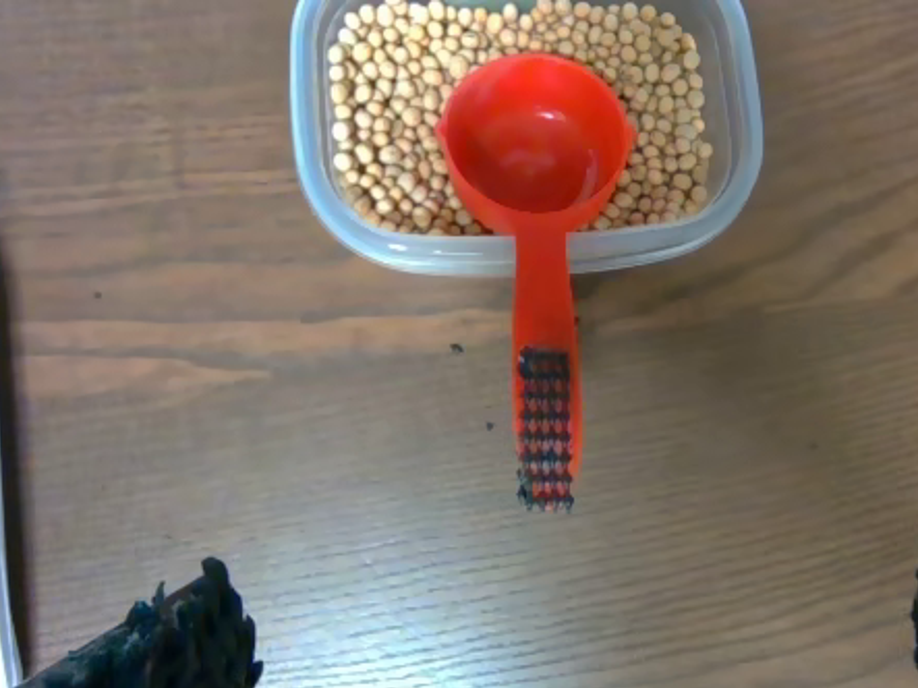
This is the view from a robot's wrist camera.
Determine how far the end effector tips are from the red plastic scoop @ [535, 133].
Answer:
188 mm in a straight line.
